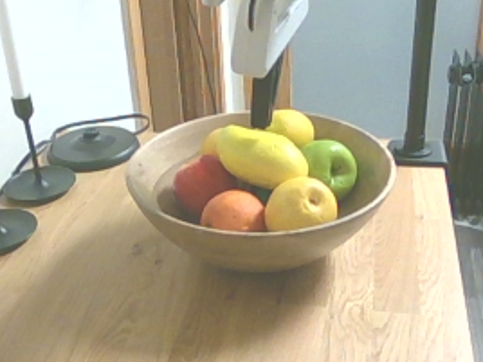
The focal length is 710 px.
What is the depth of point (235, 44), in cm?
66.3
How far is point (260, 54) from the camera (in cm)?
66.0
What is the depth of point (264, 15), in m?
0.64
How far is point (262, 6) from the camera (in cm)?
64.3
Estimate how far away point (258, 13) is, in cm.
64.5
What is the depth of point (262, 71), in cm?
67.0
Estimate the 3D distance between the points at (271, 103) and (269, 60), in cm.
10.9
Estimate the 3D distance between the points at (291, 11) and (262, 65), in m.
0.09
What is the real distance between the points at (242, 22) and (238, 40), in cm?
1.7
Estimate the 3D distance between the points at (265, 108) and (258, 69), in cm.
12.3
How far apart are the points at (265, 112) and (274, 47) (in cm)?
11.7
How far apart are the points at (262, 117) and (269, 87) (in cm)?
4.3
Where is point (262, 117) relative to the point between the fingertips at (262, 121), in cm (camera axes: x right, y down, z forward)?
-0.1, -0.3, -1.2
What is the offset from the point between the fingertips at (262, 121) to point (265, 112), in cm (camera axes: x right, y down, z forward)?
0.3, -0.8, -1.9
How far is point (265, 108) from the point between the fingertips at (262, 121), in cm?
2.5
